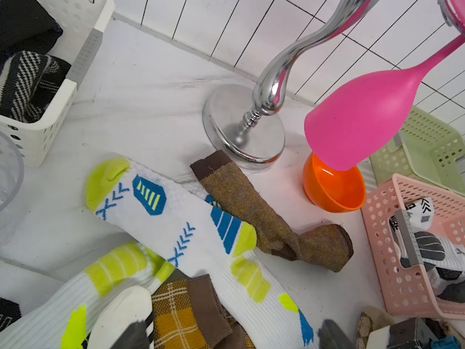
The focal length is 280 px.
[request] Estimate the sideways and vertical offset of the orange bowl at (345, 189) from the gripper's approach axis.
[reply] 206 millimeters right and 152 millimeters down.
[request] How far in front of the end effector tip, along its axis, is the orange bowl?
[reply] 352 millimeters.
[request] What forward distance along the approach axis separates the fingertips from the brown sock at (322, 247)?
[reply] 250 millimeters.
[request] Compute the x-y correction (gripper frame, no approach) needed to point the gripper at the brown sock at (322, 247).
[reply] 141 millimeters right and 182 millimeters down.
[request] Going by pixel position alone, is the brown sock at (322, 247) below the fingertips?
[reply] No.
